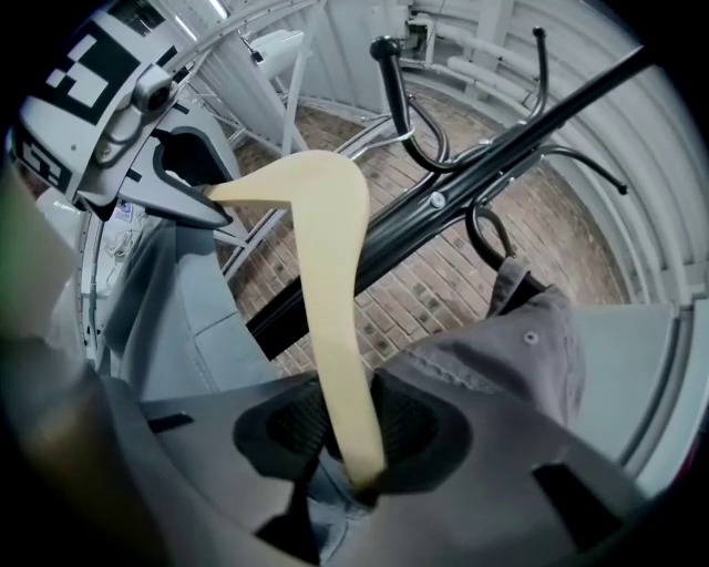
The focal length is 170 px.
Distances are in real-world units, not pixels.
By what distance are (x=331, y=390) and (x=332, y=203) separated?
0.110 meters

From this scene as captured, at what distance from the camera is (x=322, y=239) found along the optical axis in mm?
83

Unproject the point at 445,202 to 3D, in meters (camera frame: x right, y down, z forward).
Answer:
(0.072, -0.066, 0.116)

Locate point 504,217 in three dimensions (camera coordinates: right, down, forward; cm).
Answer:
(62.3, -28.1, 53.5)

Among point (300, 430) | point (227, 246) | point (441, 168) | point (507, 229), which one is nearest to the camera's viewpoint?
point (300, 430)

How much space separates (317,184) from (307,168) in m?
0.014

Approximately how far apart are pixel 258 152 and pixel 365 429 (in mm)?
1362

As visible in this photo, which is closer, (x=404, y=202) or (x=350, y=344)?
(x=350, y=344)

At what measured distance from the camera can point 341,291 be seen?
80mm

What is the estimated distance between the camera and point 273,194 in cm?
9.3

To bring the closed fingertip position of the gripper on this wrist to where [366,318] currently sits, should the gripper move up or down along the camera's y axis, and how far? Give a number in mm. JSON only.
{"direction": "down", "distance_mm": 71}

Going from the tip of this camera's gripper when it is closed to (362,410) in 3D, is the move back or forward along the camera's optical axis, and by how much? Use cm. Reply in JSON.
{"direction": "back", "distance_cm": 3.1}

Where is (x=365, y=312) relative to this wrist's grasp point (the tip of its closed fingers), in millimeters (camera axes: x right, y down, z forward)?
(42, 51, 502)

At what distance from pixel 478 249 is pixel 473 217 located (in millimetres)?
27

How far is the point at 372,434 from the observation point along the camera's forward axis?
2.84 inches

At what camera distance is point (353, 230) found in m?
0.083

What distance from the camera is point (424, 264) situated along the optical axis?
0.585m

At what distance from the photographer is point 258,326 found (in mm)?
154

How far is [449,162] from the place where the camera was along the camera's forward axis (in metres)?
0.111

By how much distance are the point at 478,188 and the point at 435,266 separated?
50.1cm

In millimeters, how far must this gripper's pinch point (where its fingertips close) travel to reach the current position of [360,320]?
509

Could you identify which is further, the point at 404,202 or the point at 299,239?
the point at 404,202

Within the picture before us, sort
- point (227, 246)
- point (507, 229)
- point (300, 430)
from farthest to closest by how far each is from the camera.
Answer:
point (227, 246) > point (507, 229) > point (300, 430)

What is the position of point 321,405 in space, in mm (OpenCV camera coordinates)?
(-18, 65, 78)

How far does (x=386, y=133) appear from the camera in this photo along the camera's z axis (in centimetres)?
66.2

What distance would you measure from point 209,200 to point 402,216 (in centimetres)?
16.0

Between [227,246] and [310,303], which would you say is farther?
[227,246]
